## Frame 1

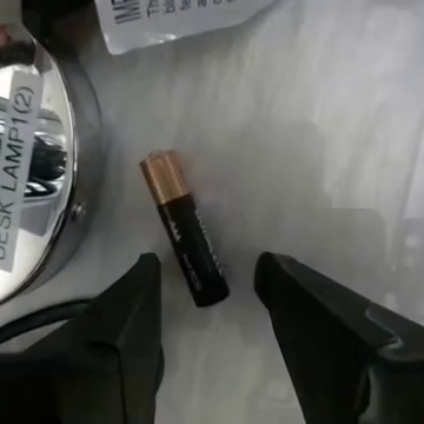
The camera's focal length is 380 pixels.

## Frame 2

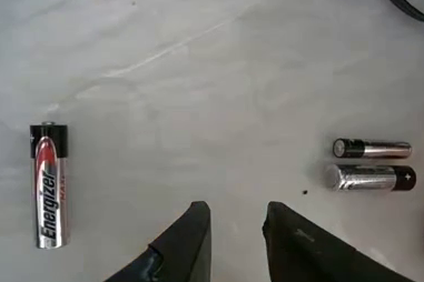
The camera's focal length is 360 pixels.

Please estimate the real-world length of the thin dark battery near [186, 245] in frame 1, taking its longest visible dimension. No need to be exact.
About 2 inches.

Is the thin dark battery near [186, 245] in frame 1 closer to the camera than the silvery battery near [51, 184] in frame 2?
Yes.

